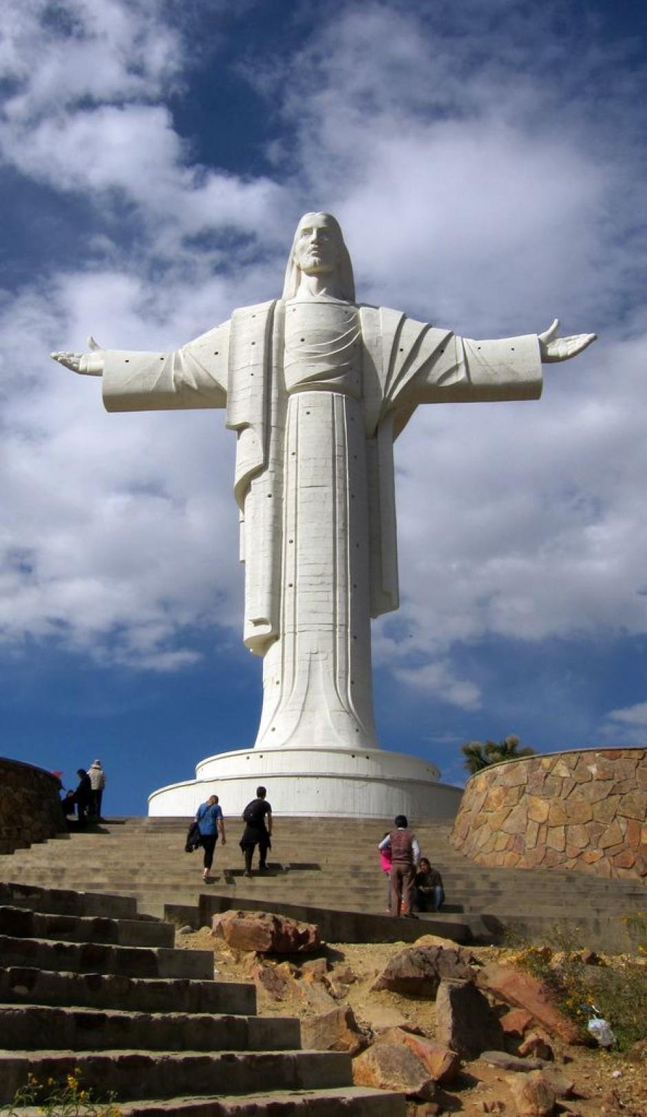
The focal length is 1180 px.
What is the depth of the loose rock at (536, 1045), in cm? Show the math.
Edges: (517, 1049), (554, 1049)
True span ≈ 20.3 cm
Apparent span = 554 - 517 = 37 px
Distance from the camera = focal length × true span / apparent span = 1180 × 20.3 / 37 = 647.4 cm
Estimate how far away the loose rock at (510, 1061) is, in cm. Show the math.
Edges: (480, 1055), (541, 1069)
True span ≈ 33.7 cm
Apparent span = √((541 - 480)² + (1069 - 1055)²) = 63 px
Distance from the camera = focal length × true span / apparent span = 1180 × 33.7 / 63 = 631.2 cm
